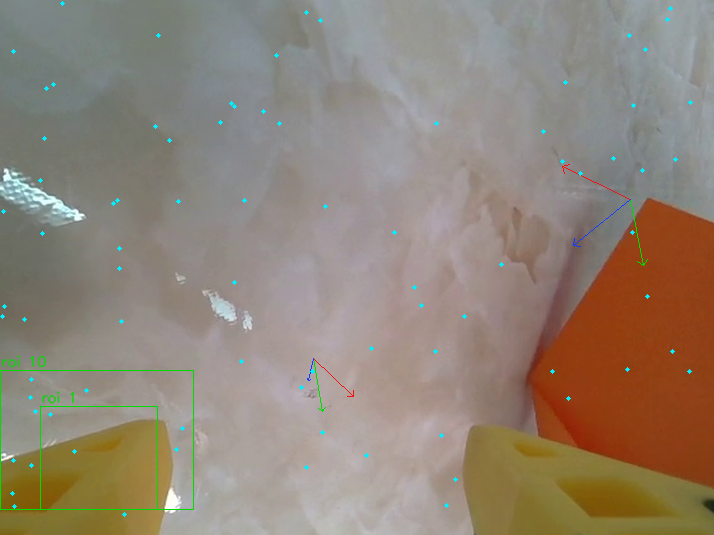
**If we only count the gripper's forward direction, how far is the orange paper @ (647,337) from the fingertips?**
~10.5 cm

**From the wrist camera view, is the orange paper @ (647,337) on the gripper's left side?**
no

